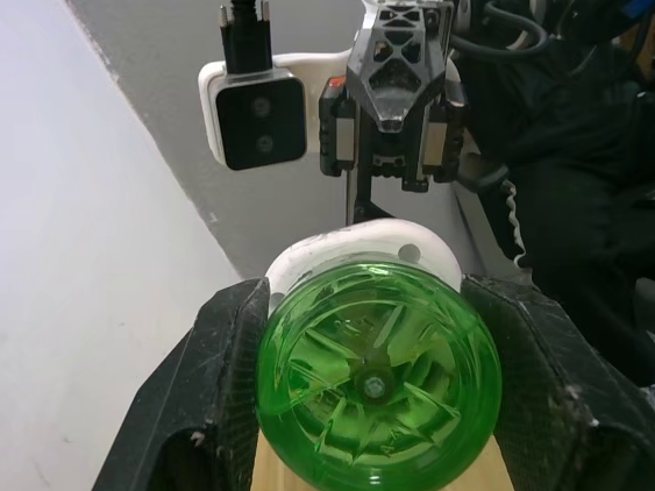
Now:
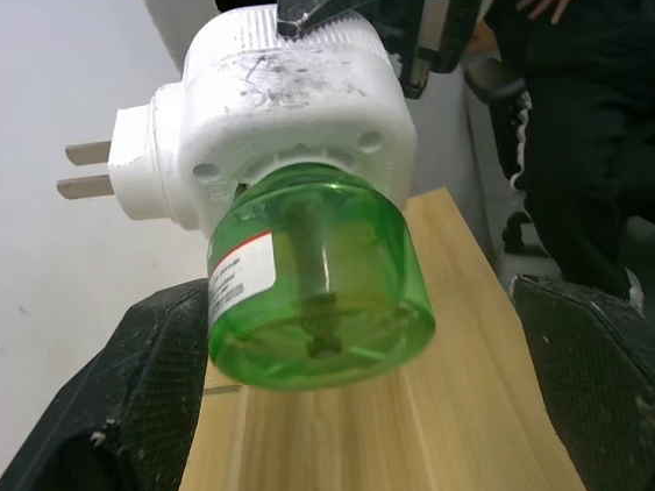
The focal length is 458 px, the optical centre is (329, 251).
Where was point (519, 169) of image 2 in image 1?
[521, 251]
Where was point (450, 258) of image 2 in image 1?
hidden
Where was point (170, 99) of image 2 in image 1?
moved
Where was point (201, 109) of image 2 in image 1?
moved
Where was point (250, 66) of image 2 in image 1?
moved
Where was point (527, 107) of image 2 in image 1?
[512, 194]
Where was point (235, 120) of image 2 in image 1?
moved
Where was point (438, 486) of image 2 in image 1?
out of view
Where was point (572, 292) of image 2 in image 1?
on the gripper
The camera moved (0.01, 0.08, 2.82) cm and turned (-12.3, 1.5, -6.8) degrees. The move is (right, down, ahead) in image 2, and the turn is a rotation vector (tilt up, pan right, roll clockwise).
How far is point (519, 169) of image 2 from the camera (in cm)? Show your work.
Match in image 1: (521, 251)
Lens distortion: small
With the camera's turn undone = (521, 251) rotated by (12.3, -1.5, 6.8) degrees = (515, 174)
Parallax in y = 174 - 169 = 5 px, too small to triangulate
Estimated depth ≈ 90.1 cm
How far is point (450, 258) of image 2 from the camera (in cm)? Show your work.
Match in image 1: hidden, so can't triangulate
Estimated depth ≈ 43.2 cm
